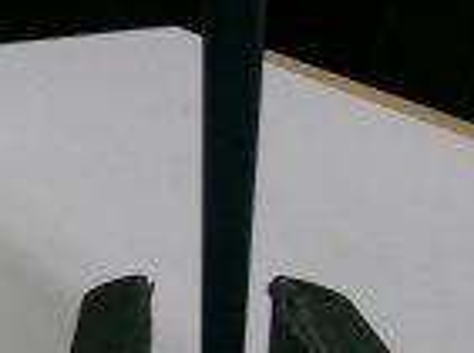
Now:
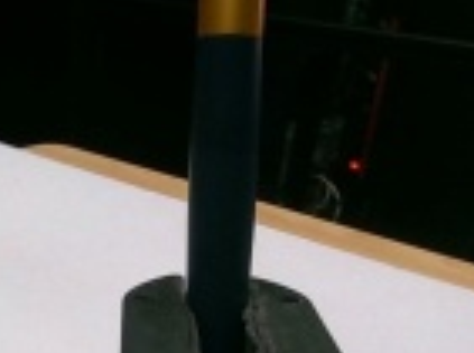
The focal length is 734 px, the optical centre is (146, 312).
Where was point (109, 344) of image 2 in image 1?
[368, 265]
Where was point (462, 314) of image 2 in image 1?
out of view
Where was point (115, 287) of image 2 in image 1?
[362, 203]
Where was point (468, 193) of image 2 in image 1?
out of view
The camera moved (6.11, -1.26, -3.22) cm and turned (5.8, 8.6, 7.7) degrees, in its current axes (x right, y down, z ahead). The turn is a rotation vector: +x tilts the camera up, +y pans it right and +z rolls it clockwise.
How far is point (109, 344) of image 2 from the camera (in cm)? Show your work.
Match in image 1: (368, 265)
Lens distortion: small
Corrected for the turn = (368, 265) rotated by (-5.8, -8.6, -7.7) degrees = (249, 319)
Parallax in x = 249 - 109 = 140 px
Pixels from centre = 249 - 146 = 103 px
Depth = (focal length * move right - pixels from centre * move ahead) / parallax = (734 * 6.11 - 103 * (-3.22)) / 140 = (4484.74 - (-331.66)) / 140 = 4816.4 / 140 = 34.4 cm
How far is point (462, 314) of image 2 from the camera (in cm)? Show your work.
Match in image 1: out of view, so can't triangulate
Depth by eye: about 39.5 cm
